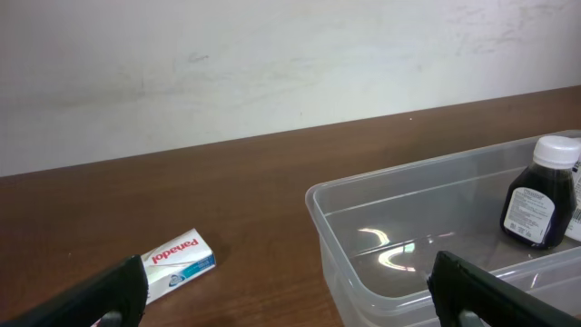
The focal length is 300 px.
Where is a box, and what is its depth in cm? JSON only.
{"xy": [177, 262], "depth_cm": 29.6}
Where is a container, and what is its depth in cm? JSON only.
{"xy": [381, 237], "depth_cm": 30.9}
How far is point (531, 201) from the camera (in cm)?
28.2
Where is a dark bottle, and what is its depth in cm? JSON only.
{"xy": [537, 204], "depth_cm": 27.9}
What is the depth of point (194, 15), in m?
0.505
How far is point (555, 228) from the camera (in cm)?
27.8
